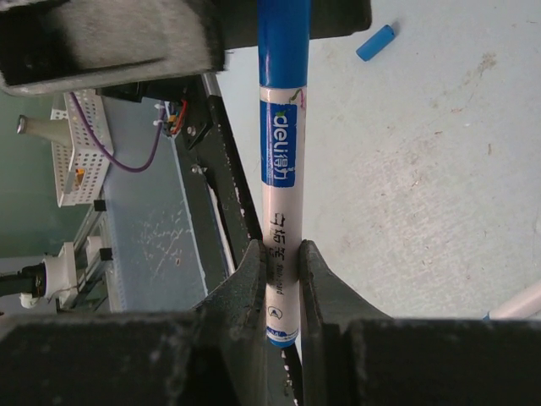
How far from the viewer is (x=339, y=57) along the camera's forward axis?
0.32 m

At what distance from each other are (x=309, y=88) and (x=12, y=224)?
1.87m

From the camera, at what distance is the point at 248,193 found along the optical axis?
0.44 m

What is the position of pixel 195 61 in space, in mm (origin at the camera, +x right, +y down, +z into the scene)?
(-16, -30, 78)

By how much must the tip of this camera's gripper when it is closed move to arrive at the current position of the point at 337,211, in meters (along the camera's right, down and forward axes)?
(0.054, -0.011, 0.175)

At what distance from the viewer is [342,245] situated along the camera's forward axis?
0.32 m

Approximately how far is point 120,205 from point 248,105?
47.9 cm

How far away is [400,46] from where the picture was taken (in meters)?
0.28

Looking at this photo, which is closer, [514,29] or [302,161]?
[302,161]

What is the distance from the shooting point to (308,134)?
1.159 ft

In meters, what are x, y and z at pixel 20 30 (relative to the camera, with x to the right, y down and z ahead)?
(-0.070, -0.048, 0.104)

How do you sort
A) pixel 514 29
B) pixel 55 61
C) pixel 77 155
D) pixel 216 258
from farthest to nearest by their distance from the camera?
pixel 77 155, pixel 216 258, pixel 514 29, pixel 55 61

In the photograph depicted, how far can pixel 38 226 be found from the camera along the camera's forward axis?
1.81 meters

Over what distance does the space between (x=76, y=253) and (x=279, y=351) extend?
34.22 inches

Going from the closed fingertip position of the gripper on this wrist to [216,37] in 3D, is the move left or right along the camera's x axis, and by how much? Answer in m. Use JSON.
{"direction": "left", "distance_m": 0.017}

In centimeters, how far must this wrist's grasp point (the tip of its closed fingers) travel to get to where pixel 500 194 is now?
15.6

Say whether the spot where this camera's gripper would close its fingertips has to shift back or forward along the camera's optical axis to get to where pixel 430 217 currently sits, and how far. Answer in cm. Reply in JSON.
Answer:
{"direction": "forward", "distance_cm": 10.6}

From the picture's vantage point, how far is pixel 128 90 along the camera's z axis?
48.0cm

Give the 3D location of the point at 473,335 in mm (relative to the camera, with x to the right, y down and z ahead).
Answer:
(19, 12, 33)

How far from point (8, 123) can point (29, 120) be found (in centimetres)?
73.3

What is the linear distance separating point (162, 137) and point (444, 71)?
479 mm

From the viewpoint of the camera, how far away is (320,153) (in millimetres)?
341

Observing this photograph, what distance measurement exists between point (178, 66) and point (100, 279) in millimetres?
963

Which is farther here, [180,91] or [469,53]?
[180,91]

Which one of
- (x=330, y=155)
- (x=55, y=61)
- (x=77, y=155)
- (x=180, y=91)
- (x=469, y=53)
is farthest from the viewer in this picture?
(x=77, y=155)

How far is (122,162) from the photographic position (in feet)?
2.56
